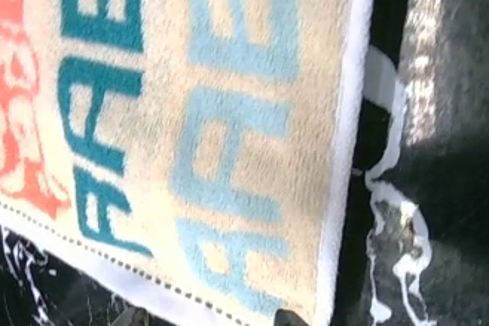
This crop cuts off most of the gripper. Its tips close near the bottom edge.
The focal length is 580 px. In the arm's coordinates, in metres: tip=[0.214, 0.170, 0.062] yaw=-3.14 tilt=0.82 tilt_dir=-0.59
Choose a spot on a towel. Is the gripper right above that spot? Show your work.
Towel: pixel (137, 54)
Going straight down, the gripper lands at: (307, 262)
Offset right in the image ≈ -0.067 m
Offset up in the image ≈ 0.056 m
Image right, in the arm's axes = (cos(yaw), sin(yaw)) = (cos(-3.14), sin(-3.14)) = (-1.000, -0.002)
Image up, in the arm's axes = (-sin(yaw), cos(yaw)) = (0.002, -1.000)
Move = offset right · image right + offset up · image up = -0.067 · (-1.000, -0.002) + 0.056 · (0.002, -1.000) = (0.067, -0.056) m
Goal = tip + move = (0.214, 0.170) + (0.067, -0.056) = (0.281, 0.114) m
Distance to move = √(0.067² + (-0.056)²) = 0.087 m
Lined up (within 0.02 m)? 0.087 ≥ 0.02, so no
